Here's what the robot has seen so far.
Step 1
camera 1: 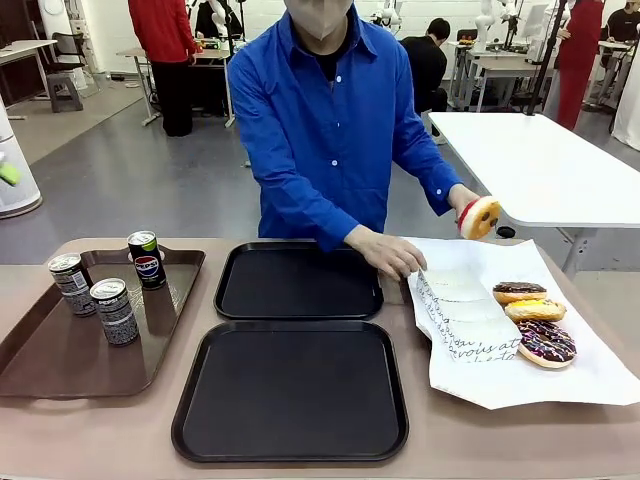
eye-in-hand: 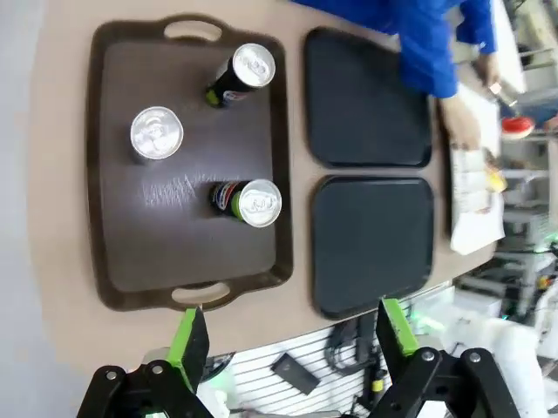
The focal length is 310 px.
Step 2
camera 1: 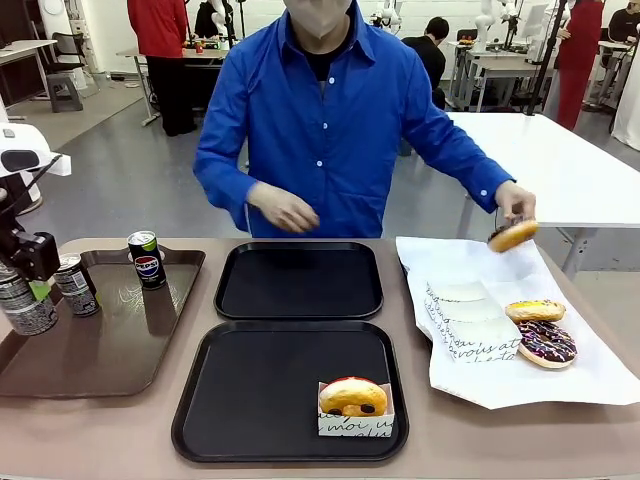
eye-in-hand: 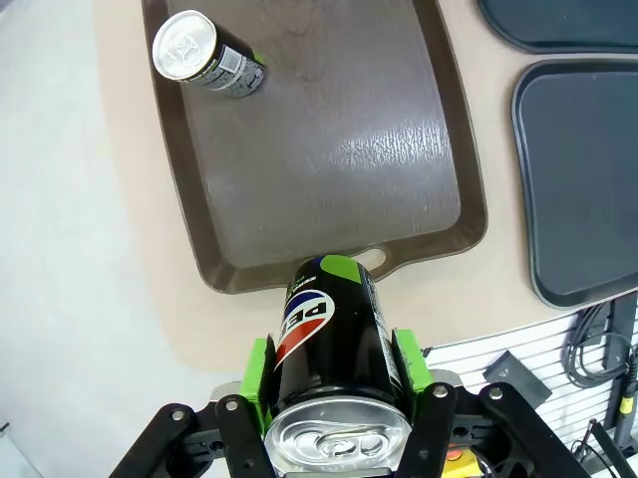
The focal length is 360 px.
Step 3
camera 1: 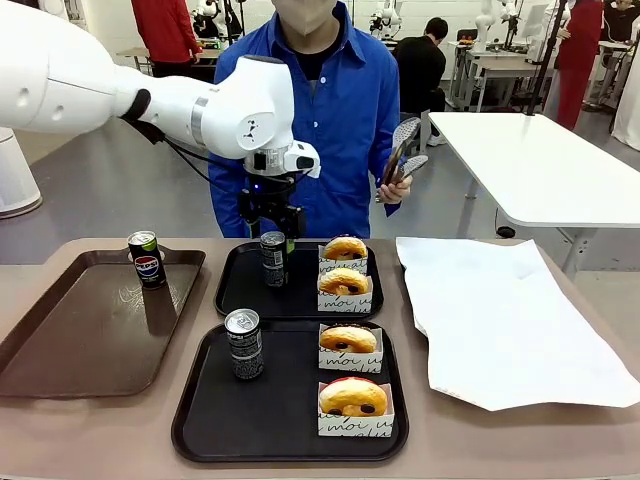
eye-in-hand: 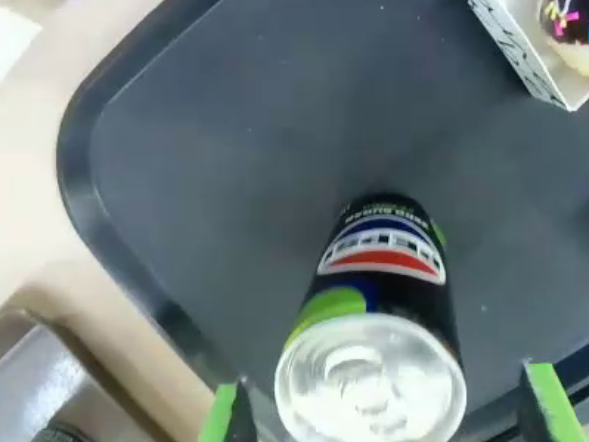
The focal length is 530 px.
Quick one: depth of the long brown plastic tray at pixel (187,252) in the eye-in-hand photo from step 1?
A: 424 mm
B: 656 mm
A

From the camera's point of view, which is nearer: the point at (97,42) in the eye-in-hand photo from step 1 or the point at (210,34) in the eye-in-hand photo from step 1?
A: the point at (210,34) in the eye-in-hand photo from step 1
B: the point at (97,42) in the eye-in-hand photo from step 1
B

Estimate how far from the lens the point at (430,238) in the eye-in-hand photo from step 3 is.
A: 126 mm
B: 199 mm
B

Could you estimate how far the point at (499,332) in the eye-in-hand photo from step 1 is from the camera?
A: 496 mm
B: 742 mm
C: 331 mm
B

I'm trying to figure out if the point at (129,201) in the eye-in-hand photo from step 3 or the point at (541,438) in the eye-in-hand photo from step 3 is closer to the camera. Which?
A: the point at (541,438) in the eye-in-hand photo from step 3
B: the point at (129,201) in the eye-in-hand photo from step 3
A

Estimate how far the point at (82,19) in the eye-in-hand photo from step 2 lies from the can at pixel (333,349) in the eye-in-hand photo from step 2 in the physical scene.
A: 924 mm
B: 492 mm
B

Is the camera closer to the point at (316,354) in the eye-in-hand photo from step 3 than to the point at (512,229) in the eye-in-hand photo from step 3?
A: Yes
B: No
A

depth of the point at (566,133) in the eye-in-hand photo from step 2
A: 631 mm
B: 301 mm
B

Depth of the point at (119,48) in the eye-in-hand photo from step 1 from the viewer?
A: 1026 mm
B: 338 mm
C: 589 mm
B

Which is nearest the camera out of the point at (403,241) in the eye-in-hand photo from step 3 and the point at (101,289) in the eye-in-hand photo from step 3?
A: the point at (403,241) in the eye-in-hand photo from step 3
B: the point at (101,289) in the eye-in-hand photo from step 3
A

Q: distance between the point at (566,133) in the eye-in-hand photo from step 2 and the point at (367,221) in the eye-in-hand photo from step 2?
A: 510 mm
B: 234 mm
B

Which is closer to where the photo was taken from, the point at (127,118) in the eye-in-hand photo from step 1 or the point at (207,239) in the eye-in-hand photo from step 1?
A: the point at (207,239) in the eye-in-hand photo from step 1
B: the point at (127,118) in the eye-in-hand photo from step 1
B

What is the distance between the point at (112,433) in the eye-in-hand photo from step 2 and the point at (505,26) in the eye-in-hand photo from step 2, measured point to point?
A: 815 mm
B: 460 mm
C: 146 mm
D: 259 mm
A

